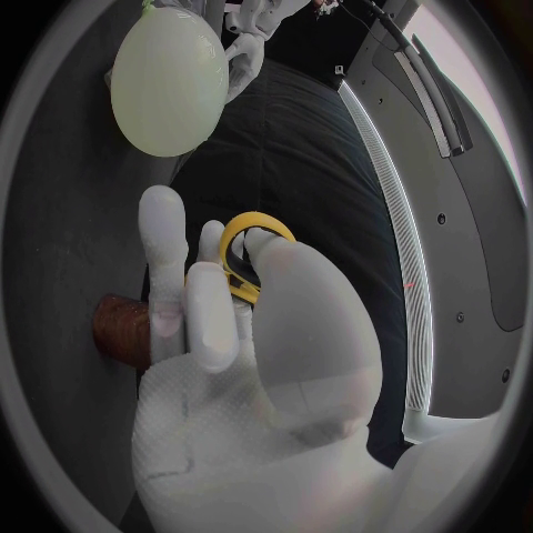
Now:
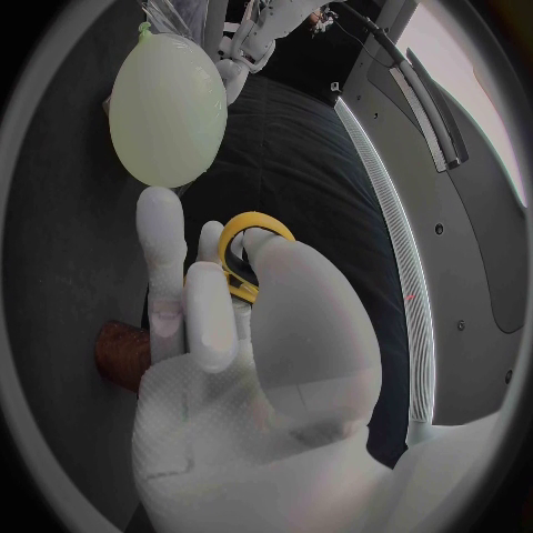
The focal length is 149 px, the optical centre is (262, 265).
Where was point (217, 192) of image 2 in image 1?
[217, 172]
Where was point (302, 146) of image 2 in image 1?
[304, 127]
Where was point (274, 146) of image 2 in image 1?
[276, 126]
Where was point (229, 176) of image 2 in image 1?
[230, 155]
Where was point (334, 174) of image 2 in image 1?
[337, 157]
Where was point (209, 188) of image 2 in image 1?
[209, 168]
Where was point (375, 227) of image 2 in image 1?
[377, 212]
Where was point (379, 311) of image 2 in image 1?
[379, 296]
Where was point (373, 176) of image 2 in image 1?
[376, 161]
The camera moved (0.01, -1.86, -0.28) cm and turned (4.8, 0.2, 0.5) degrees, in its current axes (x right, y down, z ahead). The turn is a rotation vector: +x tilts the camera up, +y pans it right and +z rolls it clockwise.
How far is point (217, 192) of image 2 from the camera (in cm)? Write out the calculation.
In image 1: (217, 172)
Lens distortion: too large to triangulate
Depth ≈ 76.4 cm
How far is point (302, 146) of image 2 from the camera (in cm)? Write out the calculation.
In image 1: (304, 127)
Lens distortion: too large to triangulate
Depth ≈ 114.2 cm
